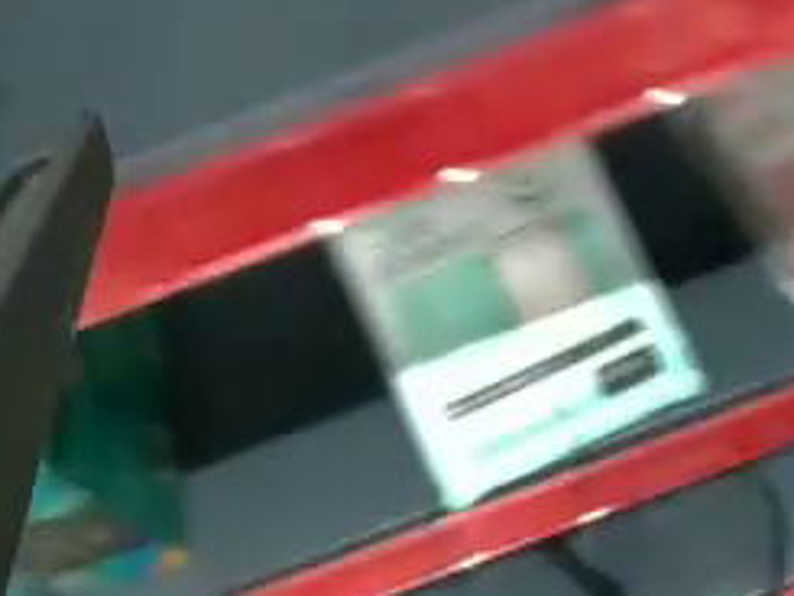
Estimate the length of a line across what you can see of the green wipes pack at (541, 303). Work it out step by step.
Actual size: about 16.9 cm
Opposite edges: (389, 374), (641, 257)
Size in the image = sqrt((641 - 389)^2 + (374 - 257)^2) = 278 px
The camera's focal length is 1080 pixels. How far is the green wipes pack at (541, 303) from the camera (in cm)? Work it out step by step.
Distance = focal length * actual size / size in the image = 1080 * 16.9 / 278 = 65.7 cm
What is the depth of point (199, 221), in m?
0.352
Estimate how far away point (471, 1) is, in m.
0.360
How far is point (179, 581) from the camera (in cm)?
65.6
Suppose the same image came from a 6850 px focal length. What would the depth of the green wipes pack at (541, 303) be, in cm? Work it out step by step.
Distance = focal length * actual size / size in the image = 6850 * 16.9 / 278 = 416.4 cm
